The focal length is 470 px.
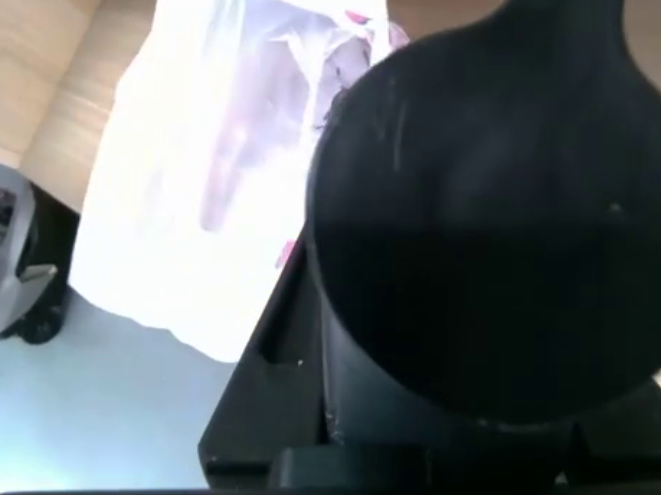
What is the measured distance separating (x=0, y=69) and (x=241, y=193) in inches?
16.15

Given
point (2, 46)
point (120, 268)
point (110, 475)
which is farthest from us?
point (110, 475)

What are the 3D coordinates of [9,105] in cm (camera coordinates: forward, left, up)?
(65.1, 42.0, 18.7)

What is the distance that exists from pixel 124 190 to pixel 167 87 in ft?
0.323

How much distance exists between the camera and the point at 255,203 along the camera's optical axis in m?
0.459

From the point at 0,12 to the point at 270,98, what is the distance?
0.390 metres

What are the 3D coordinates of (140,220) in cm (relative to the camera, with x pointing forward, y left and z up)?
(40.6, 15.7, 2.2)

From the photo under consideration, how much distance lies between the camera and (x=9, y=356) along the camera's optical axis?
1515mm

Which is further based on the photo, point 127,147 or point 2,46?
point 2,46

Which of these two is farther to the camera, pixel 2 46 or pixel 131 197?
pixel 2 46

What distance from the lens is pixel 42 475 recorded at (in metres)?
1.310

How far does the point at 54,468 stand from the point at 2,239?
74.0 centimetres

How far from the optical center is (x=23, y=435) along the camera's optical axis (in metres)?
1.388

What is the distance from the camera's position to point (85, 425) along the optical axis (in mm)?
1260

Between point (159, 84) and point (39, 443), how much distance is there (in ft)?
4.296

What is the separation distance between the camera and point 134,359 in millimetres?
1215

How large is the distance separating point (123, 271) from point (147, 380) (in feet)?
2.907

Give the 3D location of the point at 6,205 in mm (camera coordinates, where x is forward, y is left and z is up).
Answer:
(1591, 1033, 137)

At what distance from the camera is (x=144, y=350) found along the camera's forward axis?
1202 millimetres

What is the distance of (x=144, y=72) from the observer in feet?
1.332

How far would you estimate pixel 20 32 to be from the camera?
623mm

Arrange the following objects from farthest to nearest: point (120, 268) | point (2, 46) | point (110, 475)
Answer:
point (110, 475) → point (2, 46) → point (120, 268)

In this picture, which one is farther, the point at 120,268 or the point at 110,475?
the point at 110,475
